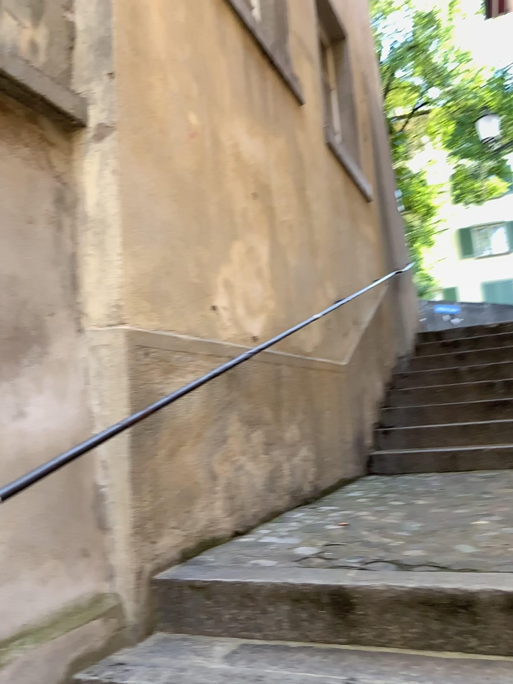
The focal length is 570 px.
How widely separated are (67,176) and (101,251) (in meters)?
0.29

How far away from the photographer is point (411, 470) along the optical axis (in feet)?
12.3

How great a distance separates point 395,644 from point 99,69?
2.01 meters

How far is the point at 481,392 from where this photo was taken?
14.8 ft

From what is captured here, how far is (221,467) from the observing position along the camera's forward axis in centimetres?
217

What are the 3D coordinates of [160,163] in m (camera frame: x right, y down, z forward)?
(-0.37, -0.67, 2.14)

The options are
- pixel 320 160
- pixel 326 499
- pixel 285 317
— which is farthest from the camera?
pixel 320 160

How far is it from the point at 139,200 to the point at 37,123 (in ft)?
1.30

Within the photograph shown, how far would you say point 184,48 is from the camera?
2.45 meters

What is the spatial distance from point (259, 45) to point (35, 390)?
2.67 m

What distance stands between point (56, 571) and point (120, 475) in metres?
0.32

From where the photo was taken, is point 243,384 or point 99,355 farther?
point 243,384

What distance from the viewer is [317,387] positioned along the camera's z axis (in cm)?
334

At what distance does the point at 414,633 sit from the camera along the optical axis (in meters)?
1.41

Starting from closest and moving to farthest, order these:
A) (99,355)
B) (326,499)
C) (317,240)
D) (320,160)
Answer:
(99,355) < (326,499) < (317,240) < (320,160)

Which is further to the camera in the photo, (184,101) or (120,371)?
(184,101)

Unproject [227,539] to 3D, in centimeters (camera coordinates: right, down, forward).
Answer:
(-11, 74, 211)

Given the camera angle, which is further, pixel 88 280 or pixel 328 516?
pixel 328 516

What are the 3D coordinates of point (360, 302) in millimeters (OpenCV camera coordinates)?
(816, -302, 4516)

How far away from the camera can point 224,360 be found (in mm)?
2303

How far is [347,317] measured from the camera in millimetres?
4117

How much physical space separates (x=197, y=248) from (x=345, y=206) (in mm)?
2685

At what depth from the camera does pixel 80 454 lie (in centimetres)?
140
